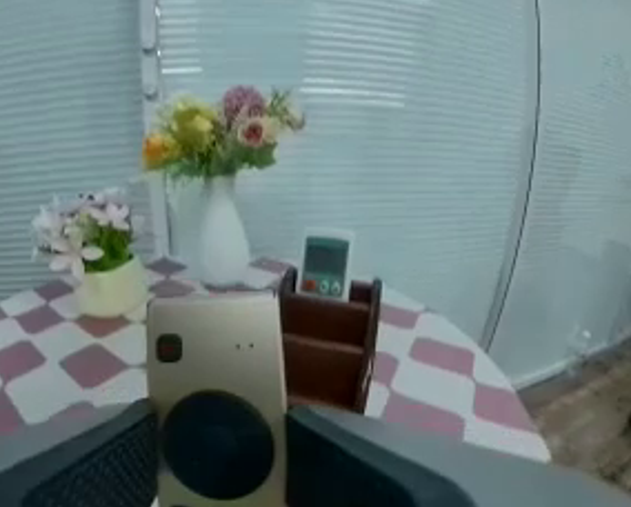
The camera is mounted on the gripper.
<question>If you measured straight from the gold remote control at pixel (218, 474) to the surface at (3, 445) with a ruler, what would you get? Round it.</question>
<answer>approx 7 cm</answer>
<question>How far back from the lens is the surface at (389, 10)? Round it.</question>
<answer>Close to 69 cm.</answer>
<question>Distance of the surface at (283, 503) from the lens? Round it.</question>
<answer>It's 10 cm away.</answer>
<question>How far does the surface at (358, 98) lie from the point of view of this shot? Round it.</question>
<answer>The camera is 74 cm from the surface at (358, 98).</answer>
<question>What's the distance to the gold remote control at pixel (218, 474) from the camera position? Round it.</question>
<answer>10 cm.</answer>
